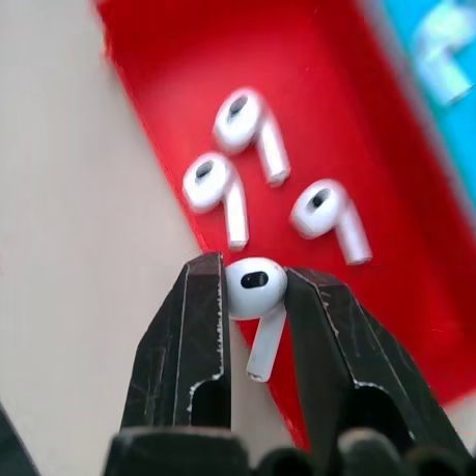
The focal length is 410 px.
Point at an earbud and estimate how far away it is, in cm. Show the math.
Location: (244, 119)
Opposite edges: (223, 103), (289, 170)
Size in pixels = √((289 - 223)² + (170 - 103)²) = 94 px
Physical size ≈ 2.9 cm
Distance from the camera = focal length × physical size / size in pixels = 410 × 2.9 / 94 = 12.6 cm
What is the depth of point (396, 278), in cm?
13.4
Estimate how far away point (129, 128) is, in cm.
13.6
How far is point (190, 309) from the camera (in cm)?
7.4
